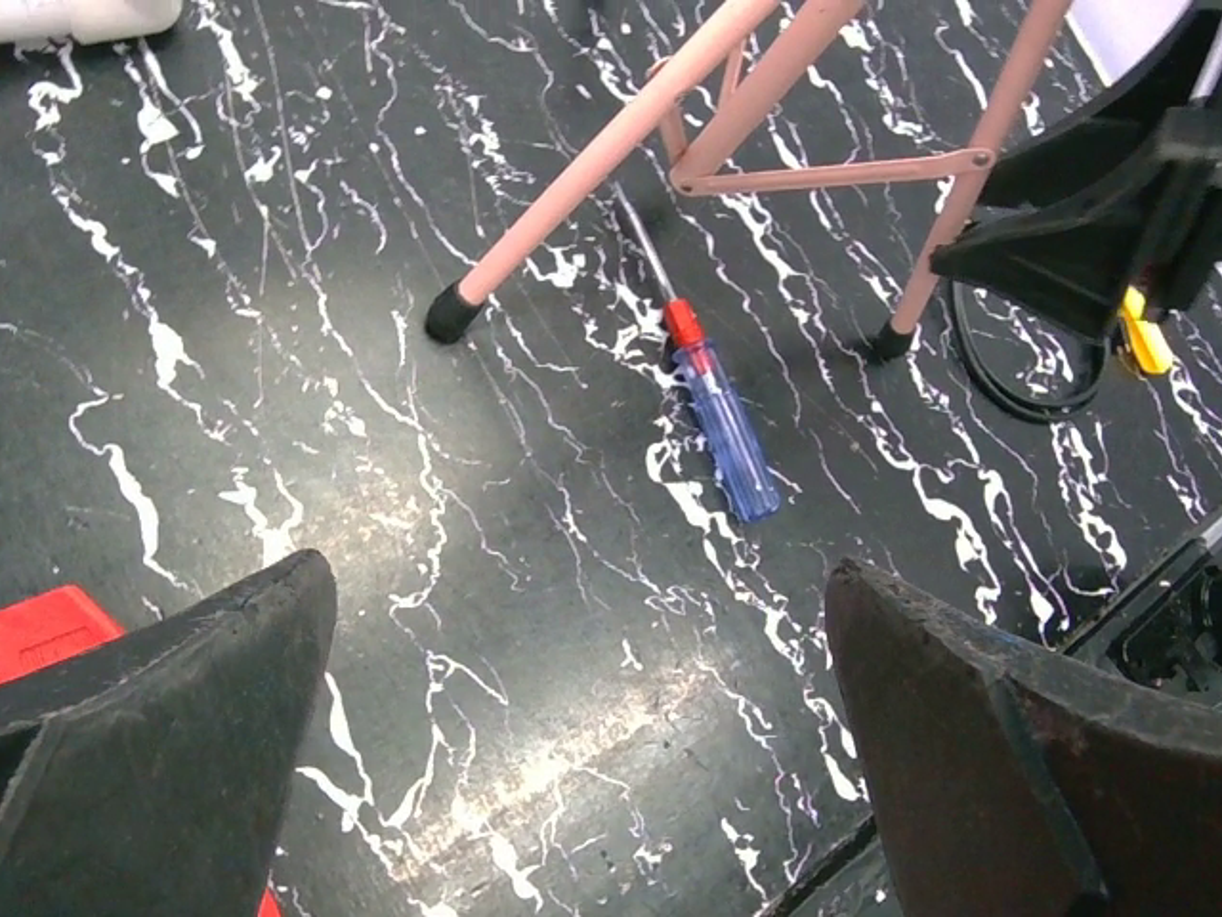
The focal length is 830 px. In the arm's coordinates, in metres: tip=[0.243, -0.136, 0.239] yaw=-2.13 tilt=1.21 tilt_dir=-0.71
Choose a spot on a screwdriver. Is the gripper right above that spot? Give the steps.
Screwdriver: at (720, 415)
Spot straight below the gripper: (386, 655)
Offset right in the image ≈ 0.155 m
Offset up in the image ≈ 0.124 m
Image right, in the arm's axes = (cos(yaw), sin(yaw)) = (cos(-2.13), sin(-2.13)) = (-0.531, -0.848)
Image up, in the arm's axes = (-sin(yaw), cos(yaw)) = (0.848, -0.531)
Move = offset right · image right + offset up · image up = 0.155 · (-0.531, -0.848) + 0.124 · (0.848, -0.531) = (0.023, -0.197) m
Target = tip + move = (0.243, -0.136) + (0.023, -0.197) = (0.266, -0.333) m
Length of the move = √(0.023² + (-0.197)²) = 0.198 m
Lined up (within 0.02 m)? 0.198 ≥ 0.02, so no
